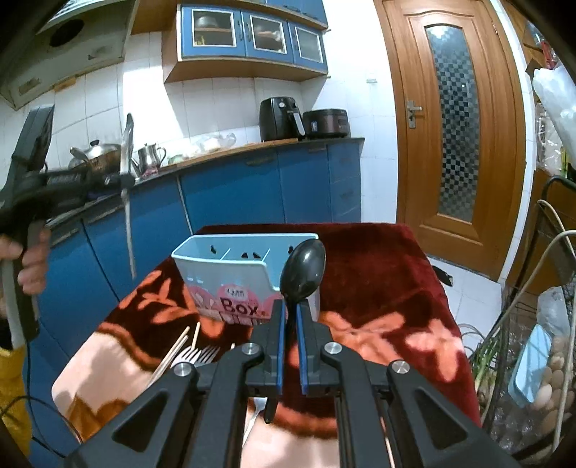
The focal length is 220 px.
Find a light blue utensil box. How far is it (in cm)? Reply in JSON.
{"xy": [230, 270], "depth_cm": 24.6}
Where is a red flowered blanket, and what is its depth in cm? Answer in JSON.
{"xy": [378, 274], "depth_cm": 34.3}
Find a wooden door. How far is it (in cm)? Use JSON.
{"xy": [454, 136], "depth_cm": 90.2}
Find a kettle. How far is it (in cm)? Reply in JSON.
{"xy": [149, 156], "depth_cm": 88.4}
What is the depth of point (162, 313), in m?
0.317
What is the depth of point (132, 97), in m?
0.749
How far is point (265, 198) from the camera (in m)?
0.989
